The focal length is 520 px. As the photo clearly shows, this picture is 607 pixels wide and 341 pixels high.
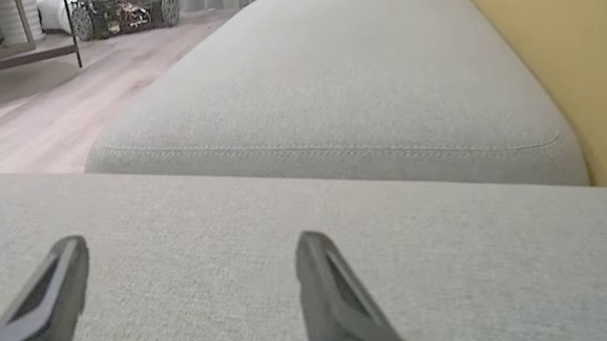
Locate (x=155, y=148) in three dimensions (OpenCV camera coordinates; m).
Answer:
(-0.172, -0.027, 0.593)

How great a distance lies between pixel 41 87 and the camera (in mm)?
2178

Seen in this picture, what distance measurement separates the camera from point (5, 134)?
5.428 ft

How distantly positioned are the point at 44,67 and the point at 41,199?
98.21 inches

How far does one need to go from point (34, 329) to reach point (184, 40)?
2.96 m

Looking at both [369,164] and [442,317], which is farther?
[369,164]

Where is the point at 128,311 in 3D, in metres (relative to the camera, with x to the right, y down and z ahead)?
(-0.089, 0.073, 0.253)

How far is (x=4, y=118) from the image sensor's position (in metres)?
1.81

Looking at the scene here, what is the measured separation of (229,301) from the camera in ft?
0.85

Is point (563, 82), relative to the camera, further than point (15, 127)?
No

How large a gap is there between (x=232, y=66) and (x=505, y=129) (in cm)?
36.9

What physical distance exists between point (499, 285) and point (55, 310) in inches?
9.36

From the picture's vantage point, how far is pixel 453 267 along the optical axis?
11.33 inches

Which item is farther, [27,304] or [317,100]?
[317,100]

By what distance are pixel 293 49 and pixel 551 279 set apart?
0.58 meters

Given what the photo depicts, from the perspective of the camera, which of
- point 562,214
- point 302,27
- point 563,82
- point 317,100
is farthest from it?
point 302,27

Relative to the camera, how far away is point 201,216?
35.1cm

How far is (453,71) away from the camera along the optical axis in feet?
2.24

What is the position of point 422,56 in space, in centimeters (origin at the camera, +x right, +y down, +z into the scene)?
(14.9, -14.7, 73.6)

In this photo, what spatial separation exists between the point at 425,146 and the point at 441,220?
0.23 meters

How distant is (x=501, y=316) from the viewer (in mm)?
251

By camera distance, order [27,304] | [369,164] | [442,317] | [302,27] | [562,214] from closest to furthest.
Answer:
[27,304], [442,317], [562,214], [369,164], [302,27]

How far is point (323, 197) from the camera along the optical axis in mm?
378
